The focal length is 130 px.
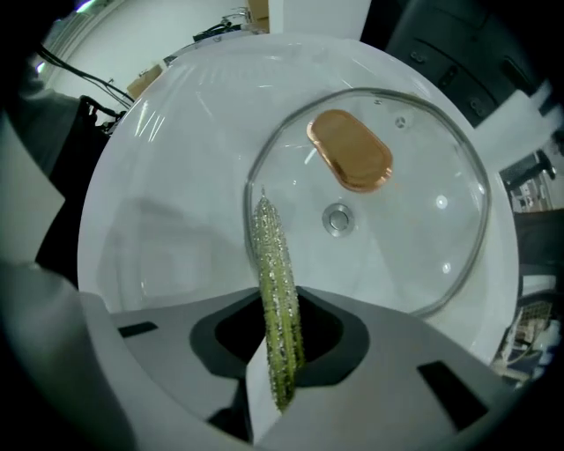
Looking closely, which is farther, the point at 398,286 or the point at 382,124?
the point at 398,286

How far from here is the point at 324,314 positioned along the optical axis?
63mm

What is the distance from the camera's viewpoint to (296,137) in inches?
7.91

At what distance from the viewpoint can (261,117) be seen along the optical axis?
191mm

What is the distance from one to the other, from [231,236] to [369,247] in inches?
9.55

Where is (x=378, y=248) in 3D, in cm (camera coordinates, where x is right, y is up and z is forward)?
(17.5, -4.8, 20.8)

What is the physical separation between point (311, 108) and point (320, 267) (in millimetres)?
270

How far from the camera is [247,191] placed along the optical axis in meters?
0.21

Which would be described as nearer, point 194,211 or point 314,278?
point 194,211

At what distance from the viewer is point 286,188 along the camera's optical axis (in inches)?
8.77

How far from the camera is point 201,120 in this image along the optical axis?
6.75 inches

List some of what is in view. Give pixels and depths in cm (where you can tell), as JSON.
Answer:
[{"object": "green scrubbing sponge", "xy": [278, 292]}, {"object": "drain", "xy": [337, 219], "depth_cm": 22.4}]

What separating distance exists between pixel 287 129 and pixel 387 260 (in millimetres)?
294

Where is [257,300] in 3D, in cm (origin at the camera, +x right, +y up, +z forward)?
(-1.5, -5.1, 7.7)

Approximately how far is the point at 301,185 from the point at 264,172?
6.7 cm

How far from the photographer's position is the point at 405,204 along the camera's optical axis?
18.0 centimetres

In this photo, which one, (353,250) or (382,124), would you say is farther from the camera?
(353,250)

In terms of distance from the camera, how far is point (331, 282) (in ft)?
0.73
